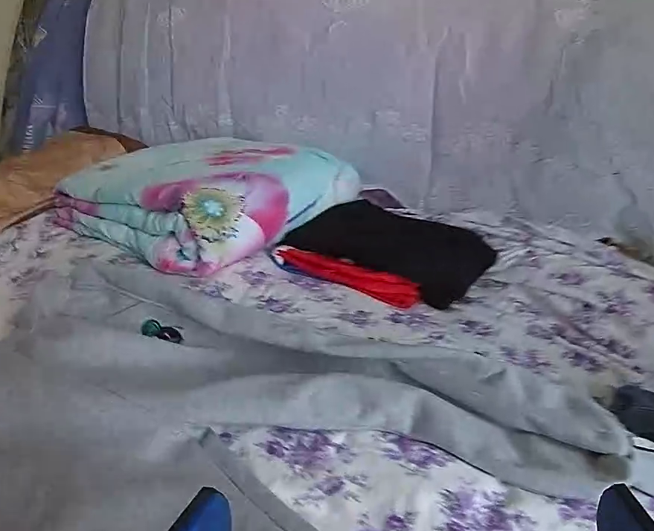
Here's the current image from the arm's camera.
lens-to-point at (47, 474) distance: 10.8 inches
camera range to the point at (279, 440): 13.9 inches
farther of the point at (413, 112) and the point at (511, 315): the point at (413, 112)
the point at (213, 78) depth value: 38.4 inches
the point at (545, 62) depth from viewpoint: 26.4 inches
